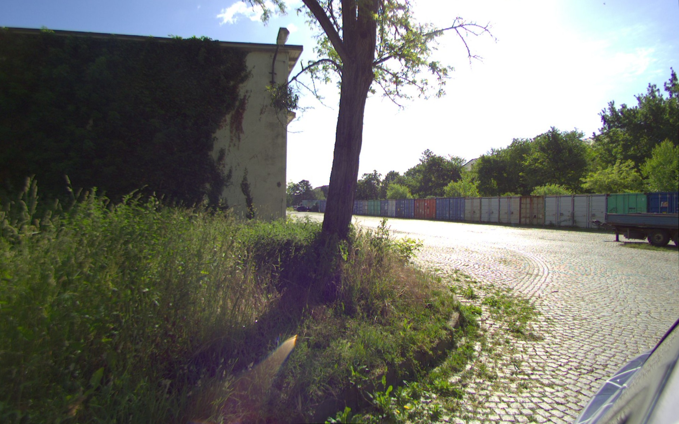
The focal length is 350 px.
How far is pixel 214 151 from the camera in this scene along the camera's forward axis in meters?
9.43

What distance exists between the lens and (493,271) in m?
8.41

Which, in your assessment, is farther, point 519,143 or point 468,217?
point 519,143

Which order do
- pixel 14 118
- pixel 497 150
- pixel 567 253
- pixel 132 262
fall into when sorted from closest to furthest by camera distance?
1. pixel 132 262
2. pixel 14 118
3. pixel 567 253
4. pixel 497 150

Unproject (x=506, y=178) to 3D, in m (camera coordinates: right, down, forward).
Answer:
(29.09, -4.75, 59.57)

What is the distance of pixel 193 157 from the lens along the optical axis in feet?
29.7

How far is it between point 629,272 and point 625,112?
42.5m

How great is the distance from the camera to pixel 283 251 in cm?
520

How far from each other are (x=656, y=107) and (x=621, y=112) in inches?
137

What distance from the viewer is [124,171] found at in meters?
8.61

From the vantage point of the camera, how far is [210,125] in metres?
9.19

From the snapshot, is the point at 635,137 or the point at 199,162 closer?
the point at 199,162

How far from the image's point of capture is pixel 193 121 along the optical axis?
918 cm

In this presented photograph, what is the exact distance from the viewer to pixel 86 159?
8286 millimetres

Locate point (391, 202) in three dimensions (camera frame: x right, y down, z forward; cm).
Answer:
(870, -84, 5392)

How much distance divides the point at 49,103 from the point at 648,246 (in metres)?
20.8

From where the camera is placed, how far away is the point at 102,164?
27.7ft

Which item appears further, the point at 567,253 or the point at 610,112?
the point at 610,112

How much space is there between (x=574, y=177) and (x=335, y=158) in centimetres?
4973

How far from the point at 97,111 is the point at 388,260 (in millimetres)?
7604

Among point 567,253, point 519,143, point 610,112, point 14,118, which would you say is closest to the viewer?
point 14,118

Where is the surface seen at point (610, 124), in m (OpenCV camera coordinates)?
(31.18, -9.09, 39.64)

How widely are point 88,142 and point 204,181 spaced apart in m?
2.64
